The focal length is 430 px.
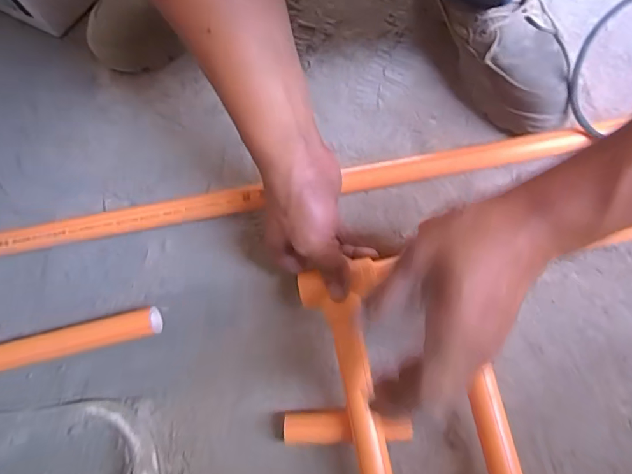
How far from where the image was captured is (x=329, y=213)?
0.337 m

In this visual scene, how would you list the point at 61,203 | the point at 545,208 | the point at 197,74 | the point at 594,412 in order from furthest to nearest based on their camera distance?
the point at 197,74, the point at 61,203, the point at 594,412, the point at 545,208

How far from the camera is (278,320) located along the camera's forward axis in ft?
1.386

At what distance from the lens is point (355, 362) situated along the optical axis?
0.356m

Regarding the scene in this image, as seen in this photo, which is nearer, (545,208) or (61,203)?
(545,208)

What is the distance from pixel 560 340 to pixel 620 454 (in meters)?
0.102

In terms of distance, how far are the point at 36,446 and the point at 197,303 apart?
176mm

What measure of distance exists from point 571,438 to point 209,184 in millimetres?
426

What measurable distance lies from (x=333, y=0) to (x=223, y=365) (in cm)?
45.6

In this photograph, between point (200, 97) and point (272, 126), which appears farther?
point (200, 97)

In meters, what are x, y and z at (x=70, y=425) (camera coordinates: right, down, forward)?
(-0.213, 0.165, 0.397)

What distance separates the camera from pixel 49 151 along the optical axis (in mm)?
513

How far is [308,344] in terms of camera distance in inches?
16.23

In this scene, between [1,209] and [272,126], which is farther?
[1,209]

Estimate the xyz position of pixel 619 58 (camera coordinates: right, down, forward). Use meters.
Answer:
(0.353, -0.208, 0.480)

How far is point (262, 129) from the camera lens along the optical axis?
32.3 cm

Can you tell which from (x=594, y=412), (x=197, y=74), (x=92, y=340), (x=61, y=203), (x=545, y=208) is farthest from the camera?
(x=197, y=74)

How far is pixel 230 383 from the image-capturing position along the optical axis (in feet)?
1.343

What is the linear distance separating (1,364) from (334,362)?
31.7cm

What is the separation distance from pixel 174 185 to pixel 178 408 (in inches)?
9.10

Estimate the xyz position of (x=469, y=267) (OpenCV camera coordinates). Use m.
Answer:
(0.085, 0.017, 0.234)

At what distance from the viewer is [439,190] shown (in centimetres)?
44.9

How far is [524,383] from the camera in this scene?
1.257 ft
